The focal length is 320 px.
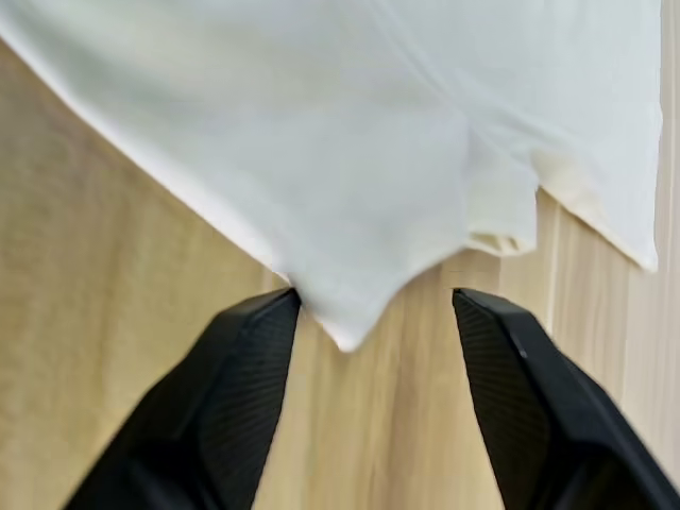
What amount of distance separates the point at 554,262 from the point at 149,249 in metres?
0.223

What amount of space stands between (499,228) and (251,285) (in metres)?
0.130

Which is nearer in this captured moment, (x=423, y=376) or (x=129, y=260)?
(x=129, y=260)

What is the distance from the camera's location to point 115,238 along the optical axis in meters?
0.083

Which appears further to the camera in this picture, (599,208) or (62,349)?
(599,208)

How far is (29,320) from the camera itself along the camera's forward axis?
7.4 centimetres

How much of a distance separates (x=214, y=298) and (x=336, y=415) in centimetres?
6.2

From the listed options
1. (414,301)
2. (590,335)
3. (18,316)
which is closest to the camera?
(18,316)

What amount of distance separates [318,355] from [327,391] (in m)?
0.015

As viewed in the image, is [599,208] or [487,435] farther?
[599,208]

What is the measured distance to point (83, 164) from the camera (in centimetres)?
7.8

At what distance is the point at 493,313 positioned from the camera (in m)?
0.071

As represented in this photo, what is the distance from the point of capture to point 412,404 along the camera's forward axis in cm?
14.1

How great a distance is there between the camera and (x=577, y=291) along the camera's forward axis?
230 mm

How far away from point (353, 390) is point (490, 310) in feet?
0.223

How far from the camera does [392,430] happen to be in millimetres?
135

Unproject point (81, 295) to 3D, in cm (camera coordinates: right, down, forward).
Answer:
(-6.6, 0.6, 8.0)

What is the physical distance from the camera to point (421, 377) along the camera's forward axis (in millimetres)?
143

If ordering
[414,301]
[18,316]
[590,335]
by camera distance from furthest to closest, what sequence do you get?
[590,335] → [414,301] → [18,316]

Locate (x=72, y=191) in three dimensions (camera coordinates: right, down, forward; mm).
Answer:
(-67, -20, 78)

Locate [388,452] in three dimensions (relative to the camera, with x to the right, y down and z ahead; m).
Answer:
(0.017, 0.074, 0.134)

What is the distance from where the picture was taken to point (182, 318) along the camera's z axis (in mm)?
91

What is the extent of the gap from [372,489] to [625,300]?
0.947ft
